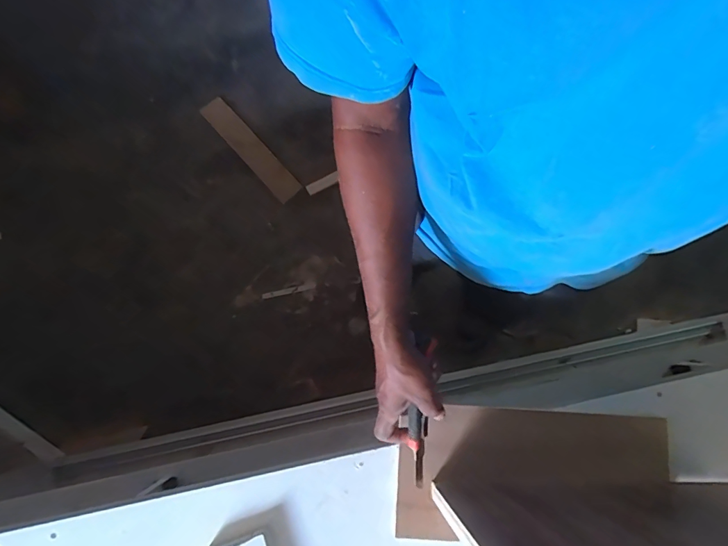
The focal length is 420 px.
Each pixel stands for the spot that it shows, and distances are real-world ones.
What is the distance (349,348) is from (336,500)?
0.808 meters

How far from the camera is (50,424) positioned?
156.5cm

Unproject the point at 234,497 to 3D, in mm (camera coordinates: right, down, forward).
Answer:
(-172, 297, 562)

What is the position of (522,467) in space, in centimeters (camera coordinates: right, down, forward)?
(20.7, 25.3, 55.2)

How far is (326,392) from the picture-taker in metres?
1.346

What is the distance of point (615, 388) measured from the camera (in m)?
1.166

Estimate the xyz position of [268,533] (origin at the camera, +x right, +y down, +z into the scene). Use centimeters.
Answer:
(-12.6, 34.3, 55.7)

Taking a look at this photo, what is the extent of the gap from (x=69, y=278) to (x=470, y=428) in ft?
4.634

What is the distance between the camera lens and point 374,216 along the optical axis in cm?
43.0

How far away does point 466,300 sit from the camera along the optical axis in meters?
1.342

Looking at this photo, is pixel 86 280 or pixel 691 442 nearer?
pixel 691 442

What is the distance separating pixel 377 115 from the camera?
391mm

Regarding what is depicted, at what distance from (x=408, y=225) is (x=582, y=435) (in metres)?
0.376

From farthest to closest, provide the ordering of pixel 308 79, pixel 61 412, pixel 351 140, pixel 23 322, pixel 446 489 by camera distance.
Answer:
pixel 61 412, pixel 23 322, pixel 446 489, pixel 351 140, pixel 308 79

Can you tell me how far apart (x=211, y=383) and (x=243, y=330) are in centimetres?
18.8

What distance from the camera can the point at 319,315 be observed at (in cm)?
138.1

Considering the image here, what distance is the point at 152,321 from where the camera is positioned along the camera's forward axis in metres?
1.404

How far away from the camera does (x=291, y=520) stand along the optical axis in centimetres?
56.1

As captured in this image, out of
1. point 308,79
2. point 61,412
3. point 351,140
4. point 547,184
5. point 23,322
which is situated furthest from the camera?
point 61,412

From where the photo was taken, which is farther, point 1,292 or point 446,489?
point 1,292

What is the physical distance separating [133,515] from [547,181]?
2.073 ft

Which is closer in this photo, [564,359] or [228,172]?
[564,359]

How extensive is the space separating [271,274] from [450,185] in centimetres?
107.8
